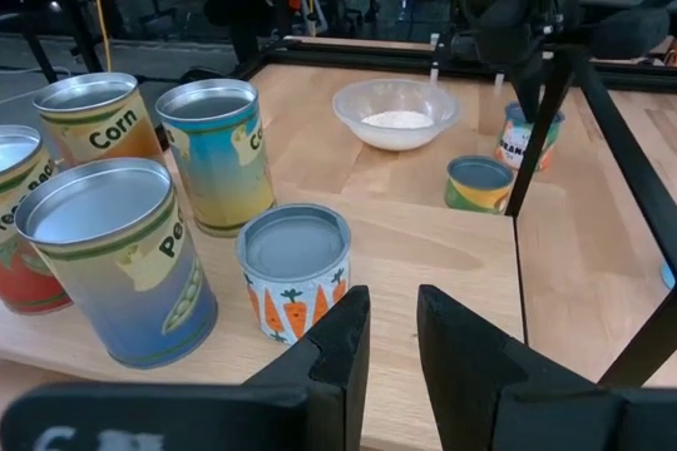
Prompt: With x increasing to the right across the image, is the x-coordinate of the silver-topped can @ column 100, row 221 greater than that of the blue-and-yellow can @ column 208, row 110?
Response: No

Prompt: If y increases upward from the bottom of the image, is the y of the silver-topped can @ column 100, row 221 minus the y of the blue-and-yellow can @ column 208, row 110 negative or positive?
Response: Negative

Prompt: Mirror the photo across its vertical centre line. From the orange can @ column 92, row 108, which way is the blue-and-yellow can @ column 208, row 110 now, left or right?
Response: Left

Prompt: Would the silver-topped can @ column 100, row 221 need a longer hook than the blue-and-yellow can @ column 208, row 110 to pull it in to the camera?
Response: No

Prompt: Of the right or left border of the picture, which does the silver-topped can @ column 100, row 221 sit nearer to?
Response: Left

